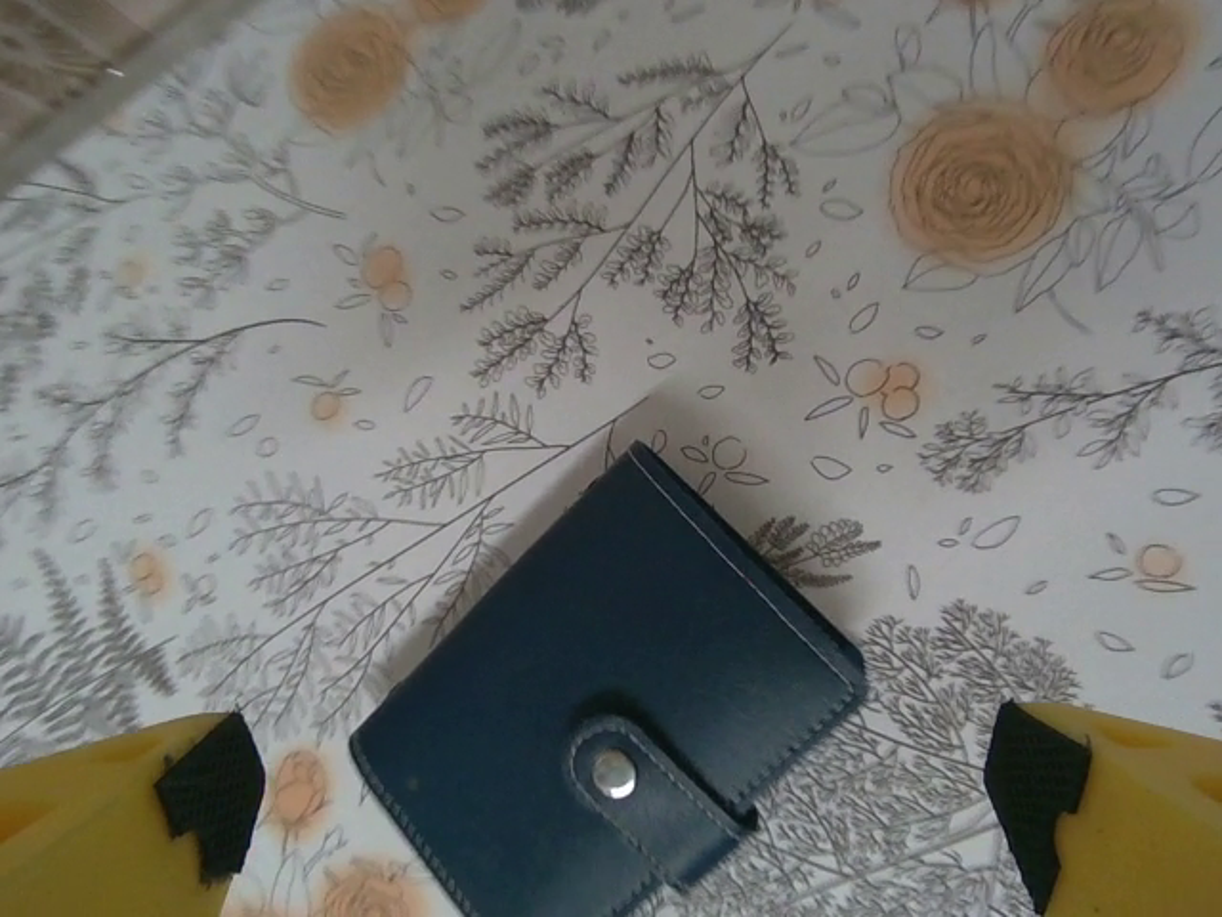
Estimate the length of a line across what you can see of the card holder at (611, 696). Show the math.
Actual size ≈ 7.8 cm
Opposite edges: (475, 601), (730, 849)
Size in pixels = sqrt((730 - 475)^2 + (849 - 601)^2) = 356 px
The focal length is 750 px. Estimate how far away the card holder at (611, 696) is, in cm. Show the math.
Distance from the camera = focal length * actual size / size in pixels = 750 * 7.8 / 356 = 16.4 cm
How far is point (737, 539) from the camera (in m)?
0.168
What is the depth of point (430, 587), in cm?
20.0
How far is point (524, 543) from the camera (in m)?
0.194
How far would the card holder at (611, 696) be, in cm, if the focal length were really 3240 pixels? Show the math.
Distance from the camera = focal length * actual size / size in pixels = 3240 * 7.8 / 356 = 71.0 cm
